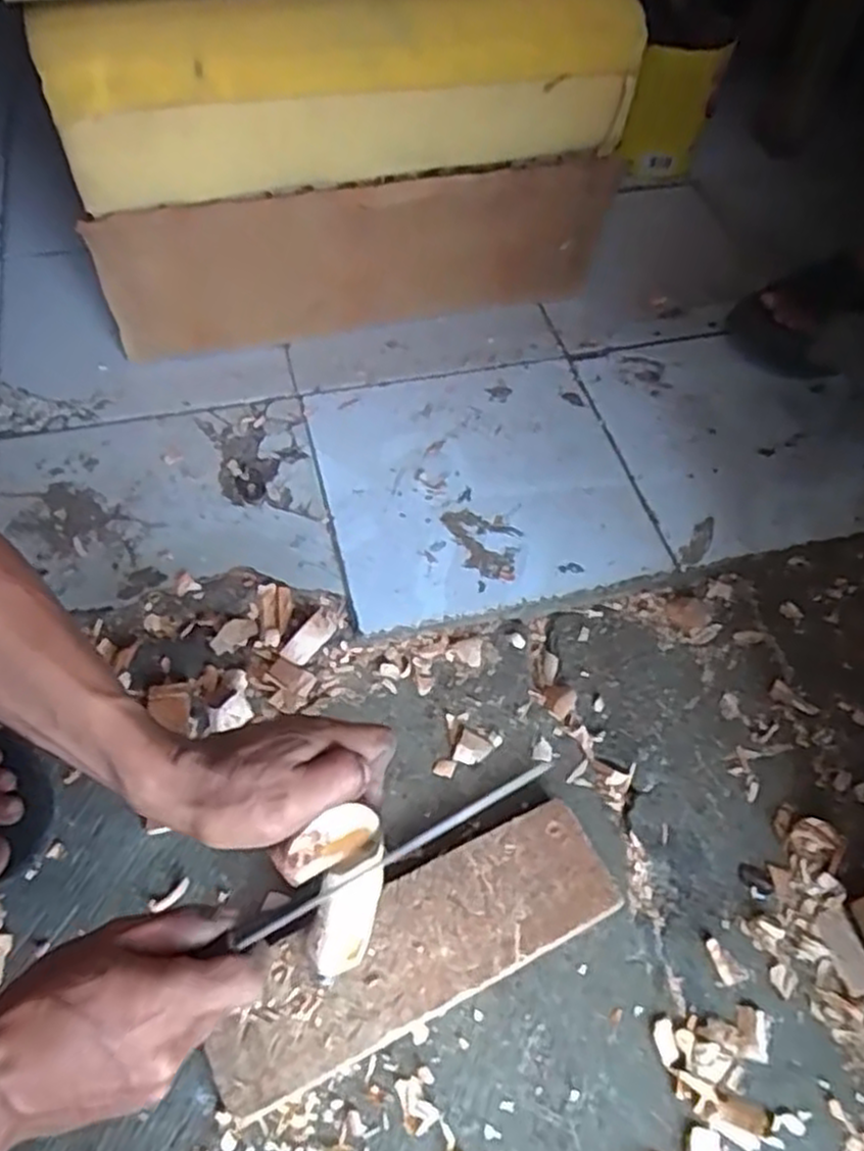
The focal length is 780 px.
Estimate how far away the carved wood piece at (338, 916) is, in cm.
43.8
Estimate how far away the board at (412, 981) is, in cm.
52.0
